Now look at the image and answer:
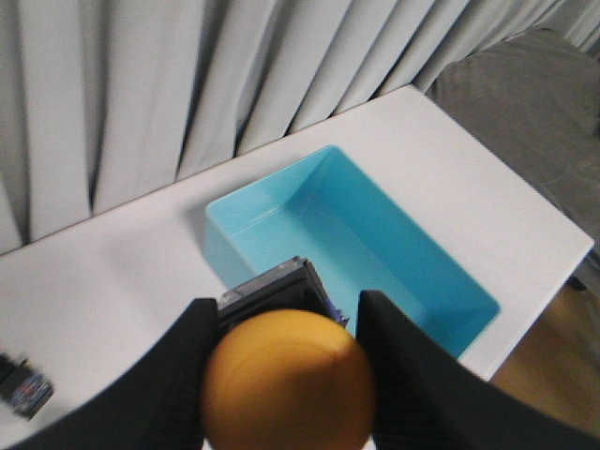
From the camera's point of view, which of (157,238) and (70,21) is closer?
(70,21)

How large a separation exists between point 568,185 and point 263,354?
3.695ft

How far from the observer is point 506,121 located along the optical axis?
111.7 cm

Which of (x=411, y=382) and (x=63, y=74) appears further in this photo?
(x=63, y=74)

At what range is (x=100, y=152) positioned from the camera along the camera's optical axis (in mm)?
525

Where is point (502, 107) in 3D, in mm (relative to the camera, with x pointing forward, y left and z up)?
(1151, -500, 244)

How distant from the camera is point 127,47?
41.8 centimetres

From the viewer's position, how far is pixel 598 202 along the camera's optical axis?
1.034 meters

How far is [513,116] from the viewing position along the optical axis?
1140mm

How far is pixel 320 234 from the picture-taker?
2.280ft

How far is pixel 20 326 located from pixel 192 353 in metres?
0.512

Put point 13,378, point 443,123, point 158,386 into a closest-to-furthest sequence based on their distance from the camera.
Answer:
1. point 158,386
2. point 13,378
3. point 443,123

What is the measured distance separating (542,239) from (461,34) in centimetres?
47.3

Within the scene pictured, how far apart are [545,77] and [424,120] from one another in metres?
0.621

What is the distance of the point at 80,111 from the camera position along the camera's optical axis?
1.427ft

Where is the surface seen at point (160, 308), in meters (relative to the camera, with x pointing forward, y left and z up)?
(0.558, 0.167, -0.124)

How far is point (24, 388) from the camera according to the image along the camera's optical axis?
1.450 ft

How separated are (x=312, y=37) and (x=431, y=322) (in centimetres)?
42.3

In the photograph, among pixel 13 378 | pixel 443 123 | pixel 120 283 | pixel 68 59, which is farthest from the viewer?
pixel 443 123

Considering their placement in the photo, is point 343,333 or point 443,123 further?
point 443,123

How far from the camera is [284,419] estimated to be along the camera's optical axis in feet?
0.285

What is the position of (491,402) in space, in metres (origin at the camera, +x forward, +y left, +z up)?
(0.068, -0.028, -0.028)

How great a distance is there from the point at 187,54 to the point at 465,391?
1.500 feet
